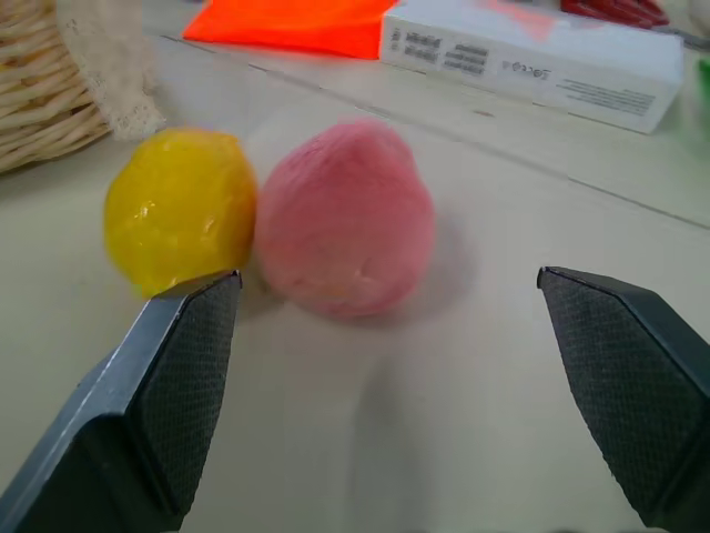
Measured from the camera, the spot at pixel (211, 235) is 15.1 centimetres away.
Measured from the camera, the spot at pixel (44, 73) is 20.0 centimetres away.
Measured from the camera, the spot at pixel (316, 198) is 14.2 centimetres away.
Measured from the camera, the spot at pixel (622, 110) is 27.3 centimetres away.
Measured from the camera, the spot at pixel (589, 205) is 22.3 centimetres away.
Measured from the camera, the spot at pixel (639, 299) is 7.4 centimetres away.
